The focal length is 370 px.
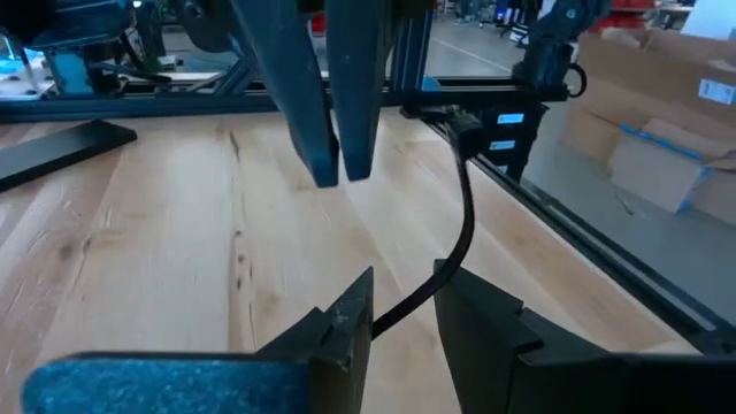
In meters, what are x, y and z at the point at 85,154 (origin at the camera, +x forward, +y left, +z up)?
(0.320, 0.247, 0.048)

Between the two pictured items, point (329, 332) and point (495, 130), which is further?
point (495, 130)

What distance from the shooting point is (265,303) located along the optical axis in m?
0.20

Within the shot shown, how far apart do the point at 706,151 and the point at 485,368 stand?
106.26 inches

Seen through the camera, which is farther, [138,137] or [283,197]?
[138,137]

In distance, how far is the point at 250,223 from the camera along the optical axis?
26.4 cm

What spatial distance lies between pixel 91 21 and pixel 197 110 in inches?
12.68

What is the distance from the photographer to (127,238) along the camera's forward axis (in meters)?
0.24

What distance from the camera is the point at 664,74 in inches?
90.87

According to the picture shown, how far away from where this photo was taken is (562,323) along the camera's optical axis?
0.688 ft

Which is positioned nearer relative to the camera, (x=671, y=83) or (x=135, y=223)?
(x=135, y=223)

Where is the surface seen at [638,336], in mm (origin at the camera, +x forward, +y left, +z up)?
(206, -150, -71)

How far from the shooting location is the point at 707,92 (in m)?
2.12

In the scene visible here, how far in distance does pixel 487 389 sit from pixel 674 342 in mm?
207

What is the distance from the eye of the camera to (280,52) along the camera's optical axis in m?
0.07

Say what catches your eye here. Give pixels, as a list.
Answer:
- thin black strip (467, 230)

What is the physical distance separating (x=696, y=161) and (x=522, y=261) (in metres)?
2.39

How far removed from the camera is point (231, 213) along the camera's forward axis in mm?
272
